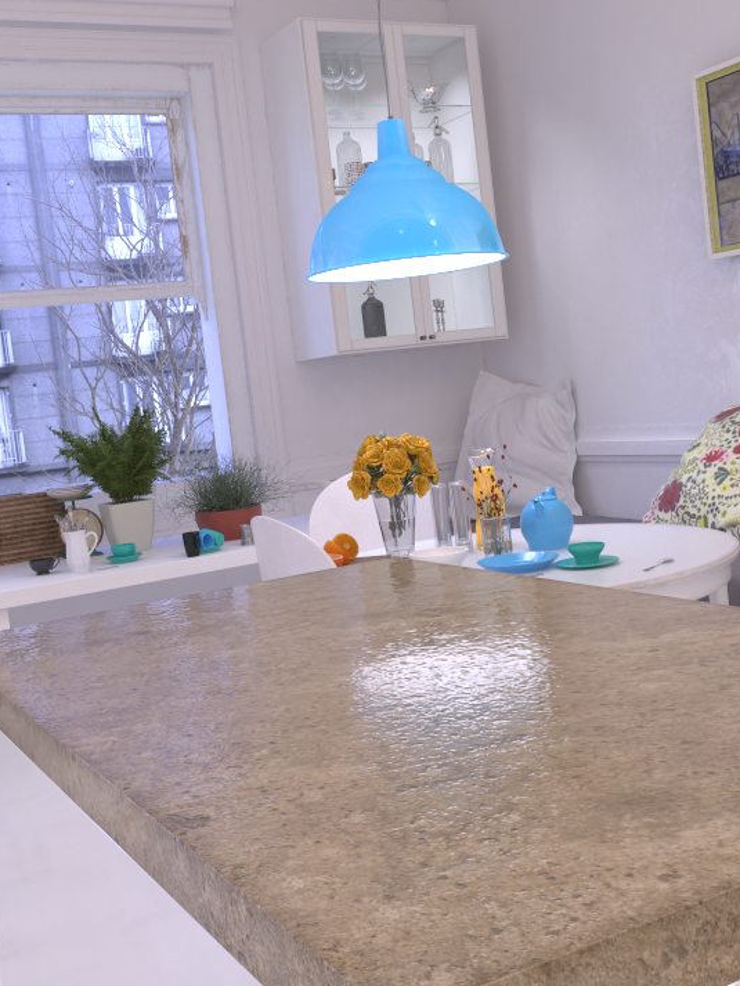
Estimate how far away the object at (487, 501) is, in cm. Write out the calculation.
Edge pixels: (481, 448), (498, 554)
Actual size ≈ 29.1 cm
Size in the image = √((498 - 481)² + (554 - 448)²) = 107 px
Focal length ≈ 1230 px
Distance from the camera = focal length × actual size / size in the image = 1230 × 29.1 / 107 = 334.5 cm
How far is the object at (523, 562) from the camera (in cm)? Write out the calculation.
Edge pixels: (478, 564), (558, 557)
Actual size ≈ 19.0 cm
Size in the image = √((558 - 478)² + (564 - 557)²) = 80 px
Distance from the camera = focal length × actual size / size in the image = 1230 × 19.0 / 80 = 292.1 cm
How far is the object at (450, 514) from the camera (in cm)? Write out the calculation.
Edge pixels: (453, 481), (462, 546)
Actual size ≈ 17.8 cm
Size in the image = √((462 - 453)² + (546 - 481)²) = 66 px
Distance from the camera = focal length × actual size / size in the image = 1230 × 17.8 / 66 = 331.7 cm
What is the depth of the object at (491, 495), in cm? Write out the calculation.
Edge pixels: (486, 447), (498, 555)
Actual size ≈ 27.5 cm
Size in the image = √((498 - 486)² + (555 - 447)²) = 109 px
Distance from the camera = focal length × actual size / size in the image = 1230 × 27.5 / 109 = 310.3 cm
